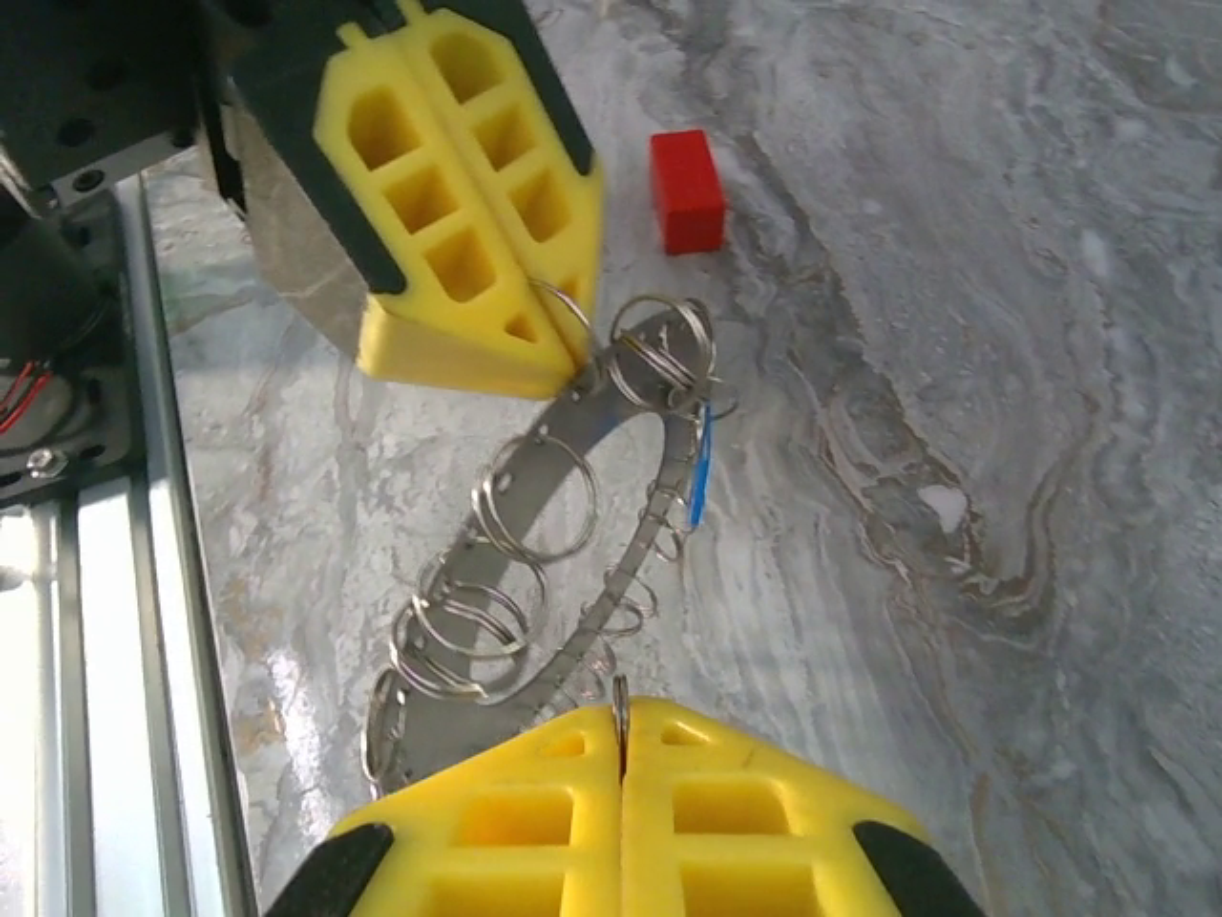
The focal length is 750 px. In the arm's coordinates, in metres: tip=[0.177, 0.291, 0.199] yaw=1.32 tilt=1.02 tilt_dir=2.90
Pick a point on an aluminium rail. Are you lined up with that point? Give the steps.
Aluminium rail: pixel (86, 631)
Where the gripper would land if it went straight down: (629, 869)
Error right in the image ~ -0.212 m
Error up in the image ~ 0.084 m
Image right, in the arm's axes = (cos(yaw), sin(yaw)) = (cos(1.32), sin(1.32)) = (0.248, 0.969)
Image up, in the arm's axes = (-sin(yaw), cos(yaw)) = (-0.969, 0.248)
Move = error right * image right + error up * image up = -0.212 * (0.248, 0.969) + 0.084 * (-0.969, 0.248) = (-0.134, -0.185) m
New position = tip + move = (0.177, 0.291) + (-0.134, -0.185) = (0.043, 0.106) m
Length of the move = sqrt((-0.134)**2 + (-0.185)**2) = 0.228 m
Lined up (within 0.02 m)? 0.228 >= 0.02, so no
